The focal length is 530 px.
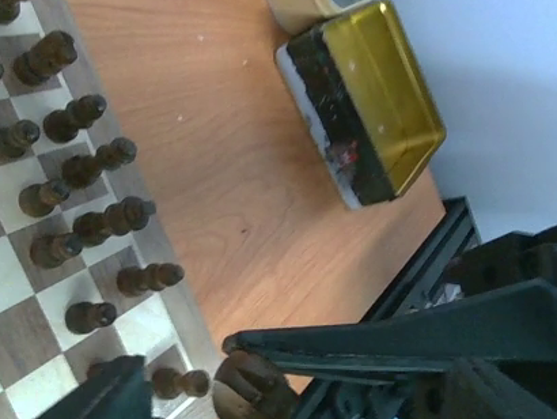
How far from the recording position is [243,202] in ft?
1.334

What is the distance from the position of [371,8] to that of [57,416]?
22.37 inches

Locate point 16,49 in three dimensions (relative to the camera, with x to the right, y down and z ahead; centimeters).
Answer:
(-13.2, -8.1, 26.8)

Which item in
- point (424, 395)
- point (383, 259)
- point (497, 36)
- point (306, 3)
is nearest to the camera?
point (424, 395)

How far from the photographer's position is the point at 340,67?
17.56 inches

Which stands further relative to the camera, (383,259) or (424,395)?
(383,259)

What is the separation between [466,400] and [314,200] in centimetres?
39.4

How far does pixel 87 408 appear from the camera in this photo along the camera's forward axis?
0.072 meters

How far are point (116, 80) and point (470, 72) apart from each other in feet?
1.593

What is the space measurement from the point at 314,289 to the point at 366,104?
0.750ft

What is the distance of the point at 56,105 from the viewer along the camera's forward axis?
10.96 inches

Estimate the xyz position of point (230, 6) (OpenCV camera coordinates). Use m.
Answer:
(-0.040, -0.170, 0.441)

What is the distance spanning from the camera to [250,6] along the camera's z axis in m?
0.462

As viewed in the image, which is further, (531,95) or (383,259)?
(531,95)

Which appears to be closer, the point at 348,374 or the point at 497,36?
the point at 348,374

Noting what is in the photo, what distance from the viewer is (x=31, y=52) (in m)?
0.255

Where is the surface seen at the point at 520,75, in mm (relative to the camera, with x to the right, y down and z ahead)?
(297, -164, 635)

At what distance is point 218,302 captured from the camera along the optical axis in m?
0.367

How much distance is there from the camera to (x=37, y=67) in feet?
0.843

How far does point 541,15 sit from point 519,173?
0.197m

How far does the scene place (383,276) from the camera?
21.21 inches

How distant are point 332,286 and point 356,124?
0.143m

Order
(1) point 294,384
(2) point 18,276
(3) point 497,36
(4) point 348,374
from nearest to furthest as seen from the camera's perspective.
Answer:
(4) point 348,374, (2) point 18,276, (1) point 294,384, (3) point 497,36
